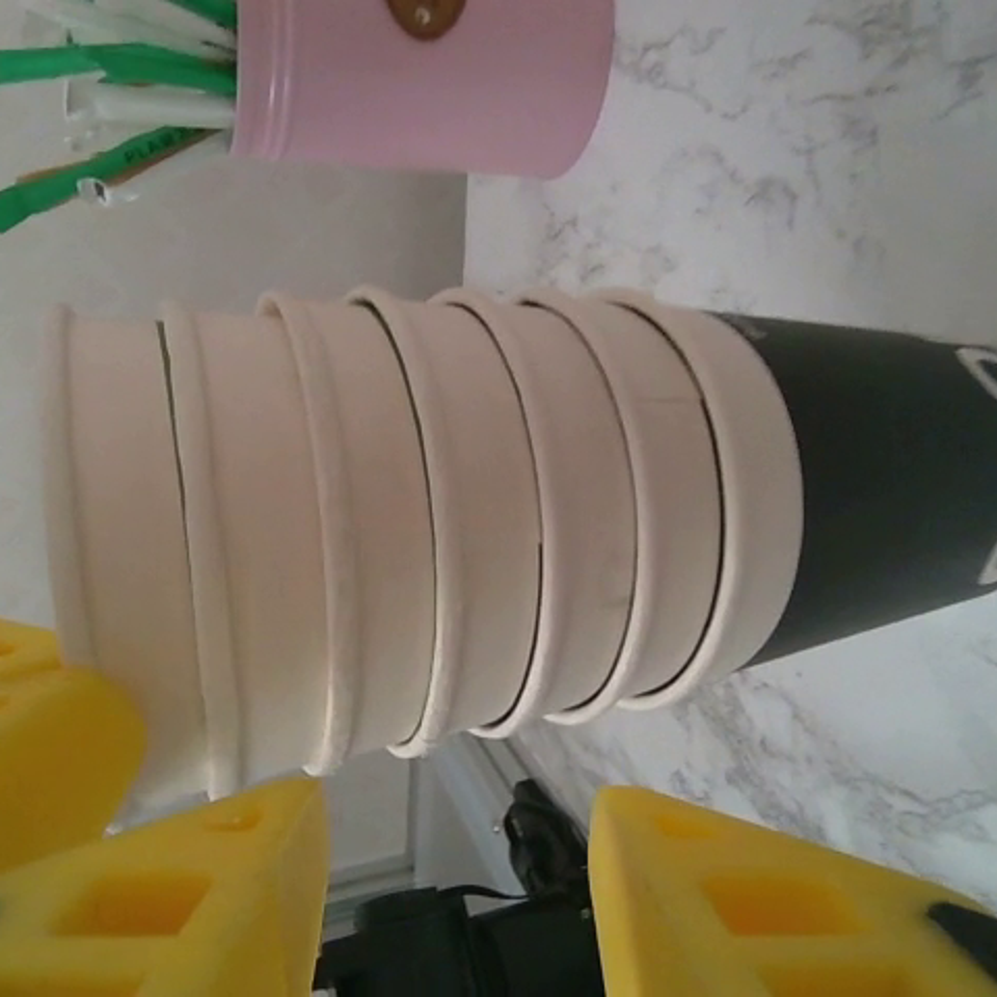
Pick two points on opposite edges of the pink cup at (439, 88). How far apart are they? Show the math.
Real size: about 15.6 cm
Endpoints: (239, 88), (605, 88)
Apparent size = 605 - 239 = 366 px
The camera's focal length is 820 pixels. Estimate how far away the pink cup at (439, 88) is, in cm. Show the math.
Depth = focal length * real size / apparent size = 820 * 15.6 / 366 = 35.0 cm
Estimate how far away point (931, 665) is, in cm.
22.9
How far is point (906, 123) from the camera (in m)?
0.221
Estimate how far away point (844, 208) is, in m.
0.243
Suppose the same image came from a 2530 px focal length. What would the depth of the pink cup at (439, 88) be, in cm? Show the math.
Depth = focal length * real size / apparent size = 2530 * 15.6 / 366 = 107.8 cm
